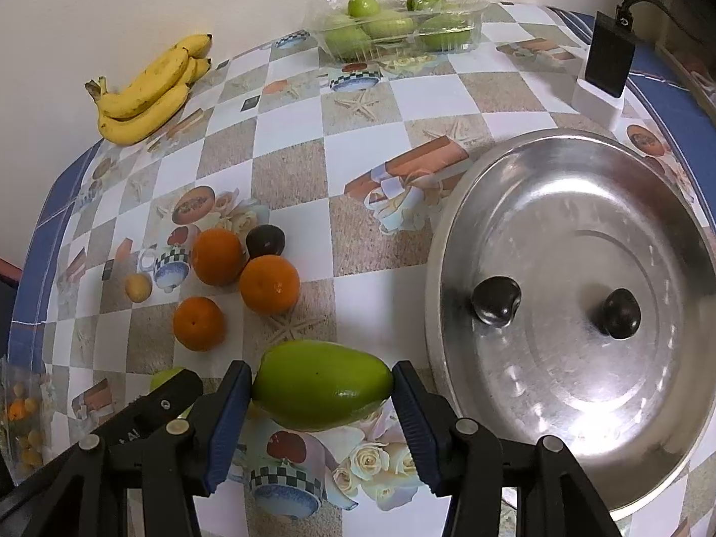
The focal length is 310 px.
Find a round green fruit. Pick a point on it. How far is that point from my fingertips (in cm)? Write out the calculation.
Where the fingertips would meet: pixel (321, 373), depth ≈ 12.9 cm
Round green fruit: pixel (309, 383), depth ≈ 10.6 cm
Forward = object depth - fingertip depth = 10.6 - 12.9 = -2.3 cm
Right of the fingertips ≈ -0.4 cm
Down from the fingertips ≈ -0.3 cm
Total distance = √(forward² + right² + down²) = √((-2.3)² + (-0.4)² + (-0.3)²) = 2.4 cm
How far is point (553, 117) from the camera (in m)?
0.172
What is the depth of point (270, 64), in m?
0.312
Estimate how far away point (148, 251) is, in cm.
27.1
